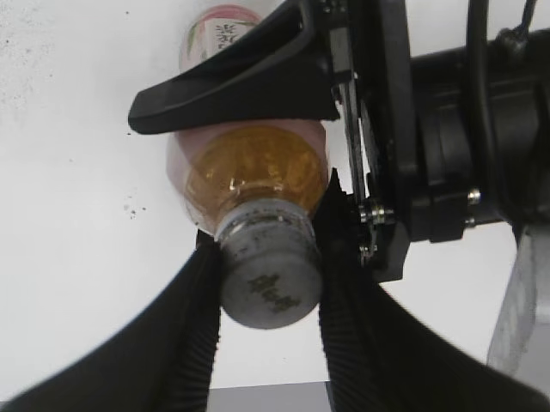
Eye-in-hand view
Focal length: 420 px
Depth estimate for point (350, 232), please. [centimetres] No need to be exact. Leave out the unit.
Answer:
18
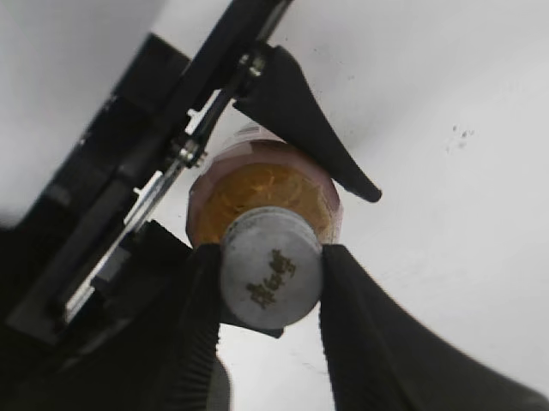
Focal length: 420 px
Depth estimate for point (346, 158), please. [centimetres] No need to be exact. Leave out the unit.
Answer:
16
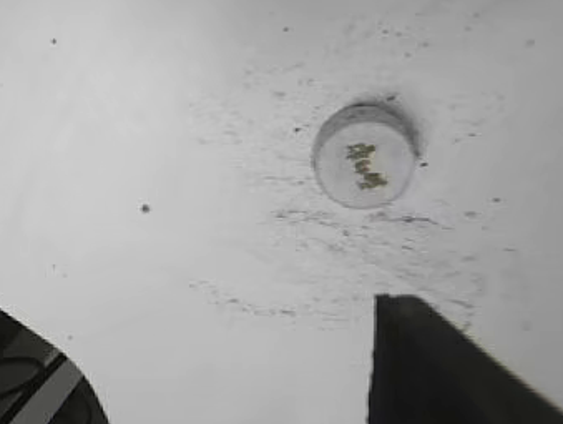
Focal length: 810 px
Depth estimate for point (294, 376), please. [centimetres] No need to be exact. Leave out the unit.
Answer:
28
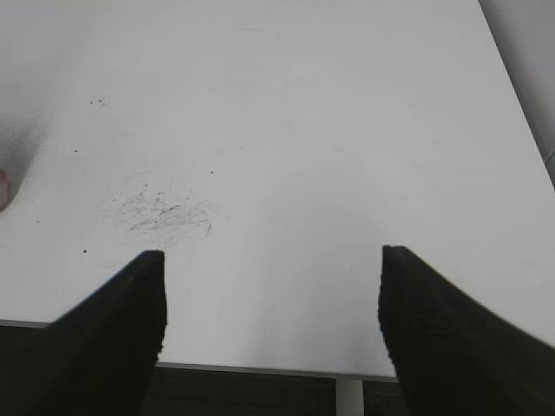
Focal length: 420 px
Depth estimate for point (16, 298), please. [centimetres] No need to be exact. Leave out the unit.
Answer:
35
